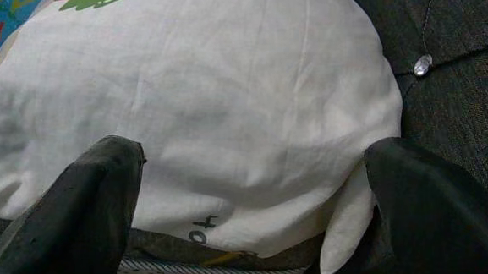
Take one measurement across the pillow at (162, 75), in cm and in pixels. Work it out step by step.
Actual span ≈ 30.3 cm
Endpoints: (2, 48), (400, 116)
Apparent span = √((400 − 2)² + (116 − 48)²) = 404 px
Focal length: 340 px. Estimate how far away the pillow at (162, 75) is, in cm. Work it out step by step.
Distance = focal length × actual span ÷ apparent span = 340 × 30.3 ÷ 404 = 25.5 cm
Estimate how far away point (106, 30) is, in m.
0.247
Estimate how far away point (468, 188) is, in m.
0.068
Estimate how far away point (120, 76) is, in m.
0.239
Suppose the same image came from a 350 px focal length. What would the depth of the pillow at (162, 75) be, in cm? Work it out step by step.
Distance = focal length × actual span ÷ apparent span = 350 × 30.3 ÷ 404 = 26.2 cm
